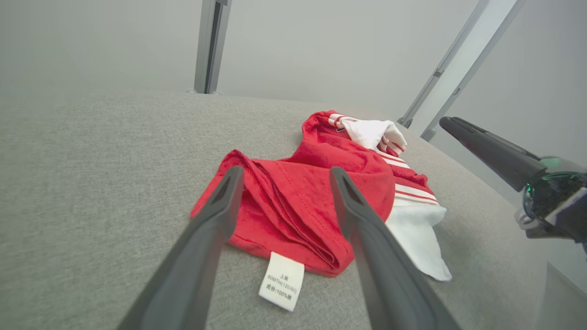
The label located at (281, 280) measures 2.6 cm across.
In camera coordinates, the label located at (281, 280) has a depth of 14.6 cm.
